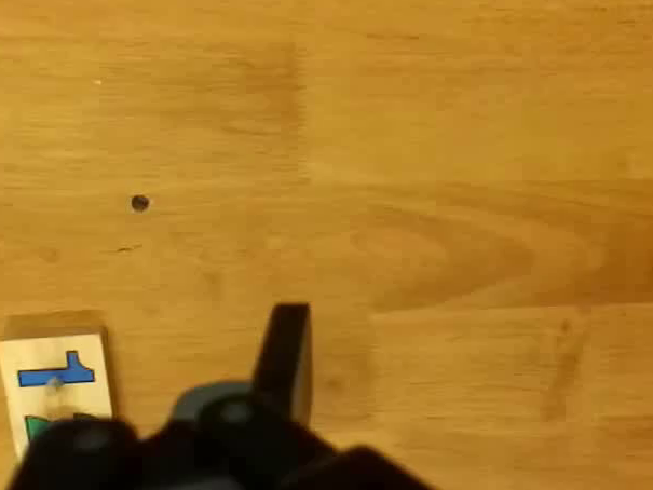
The real-world distance between the spot at (499,392) and the spot at (256,244) is approximately 6.7 inches.
The real-world distance between the spot at (104,184) and the spot at (535,38) is approximately 9.3 inches.
The real-world distance between the spot at (340,482) and the spot at (175,50) is approximately 13.5 inches.
